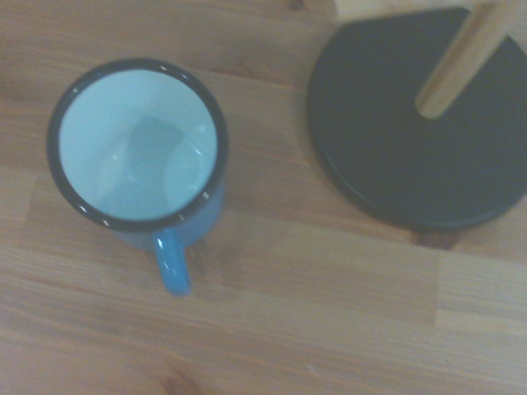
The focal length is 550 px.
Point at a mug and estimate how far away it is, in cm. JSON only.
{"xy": [138, 136], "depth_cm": 34.8}
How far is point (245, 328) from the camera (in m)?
0.335
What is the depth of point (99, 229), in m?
0.348
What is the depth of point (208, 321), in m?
0.336
